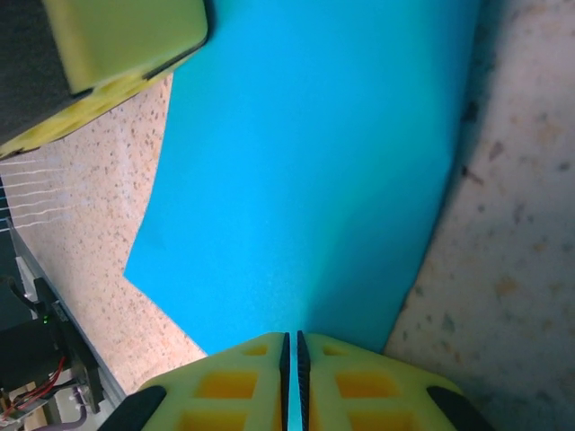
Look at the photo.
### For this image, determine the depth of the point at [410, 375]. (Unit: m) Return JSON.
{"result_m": 0.066}

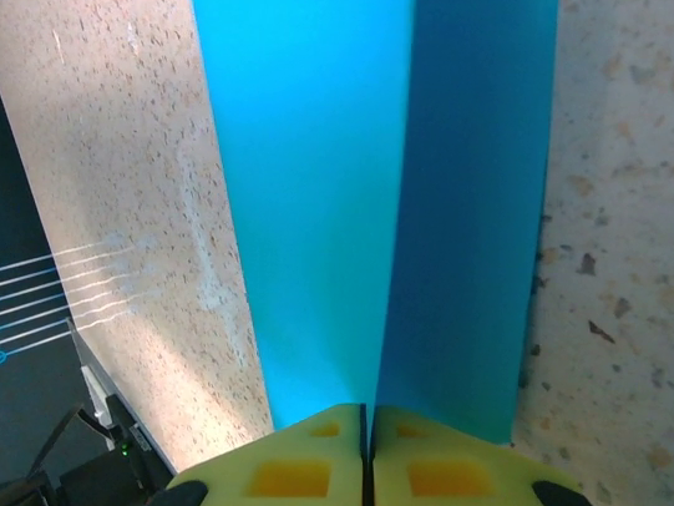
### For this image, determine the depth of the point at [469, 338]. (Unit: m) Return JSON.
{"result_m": 0.079}

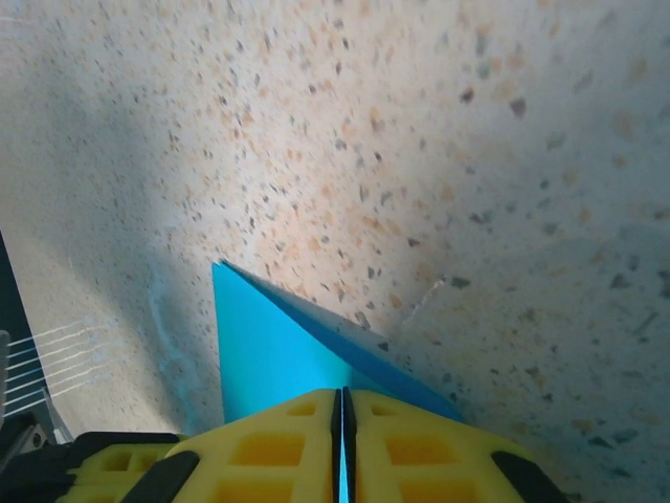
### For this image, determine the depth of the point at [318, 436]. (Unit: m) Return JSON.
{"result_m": 0.067}

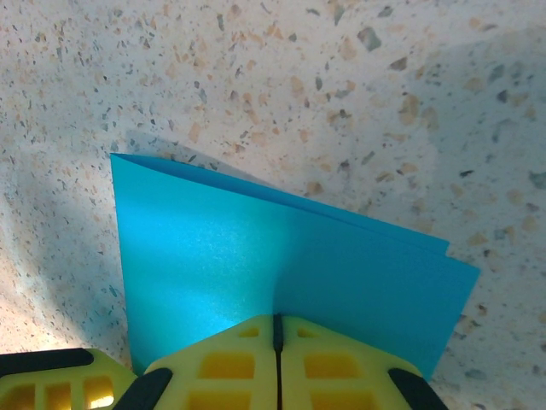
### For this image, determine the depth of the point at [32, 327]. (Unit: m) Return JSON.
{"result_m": 0.178}

